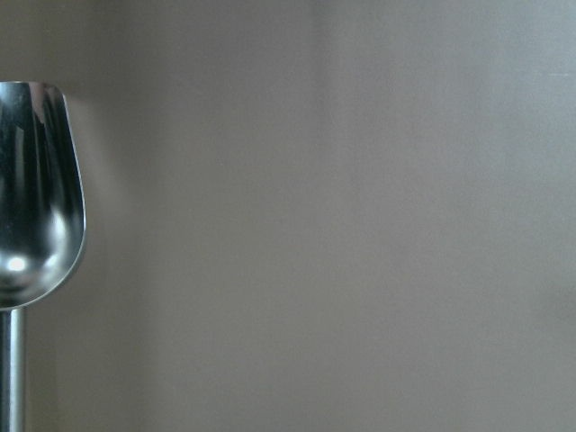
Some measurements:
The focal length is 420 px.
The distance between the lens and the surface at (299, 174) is 31.3 cm.
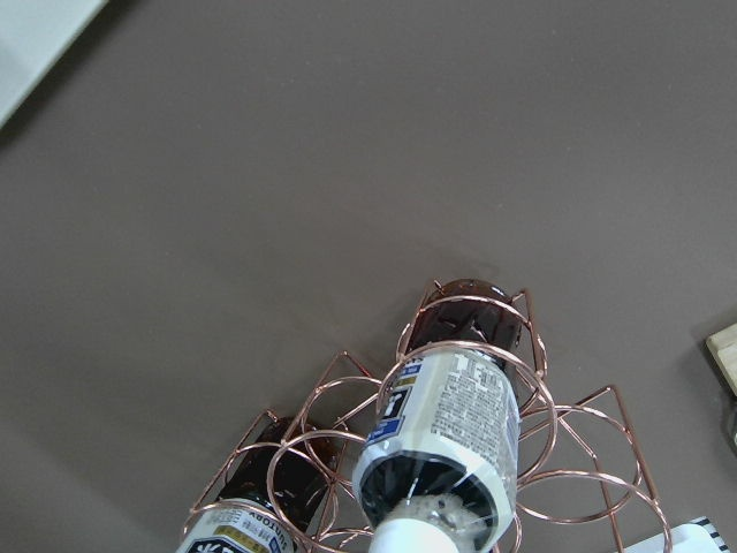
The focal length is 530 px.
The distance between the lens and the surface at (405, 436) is 19.7 cm.
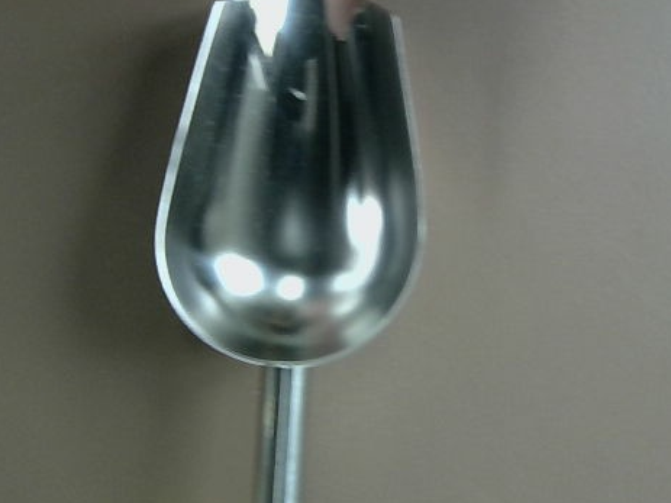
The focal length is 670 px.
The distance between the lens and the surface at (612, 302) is 30.2 cm.
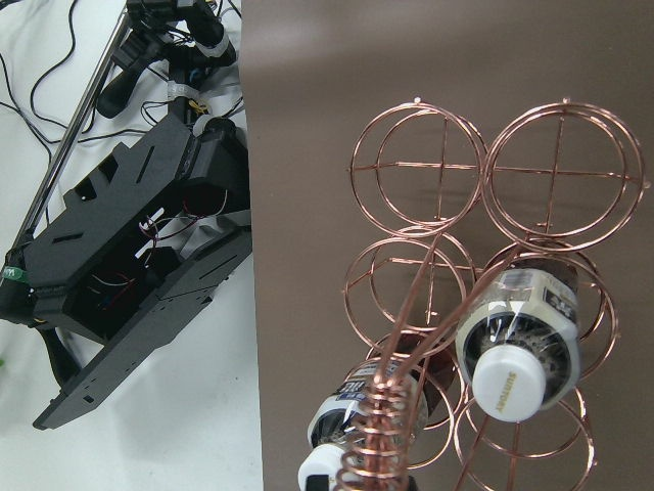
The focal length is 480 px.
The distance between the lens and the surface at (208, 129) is 60.3 cm.
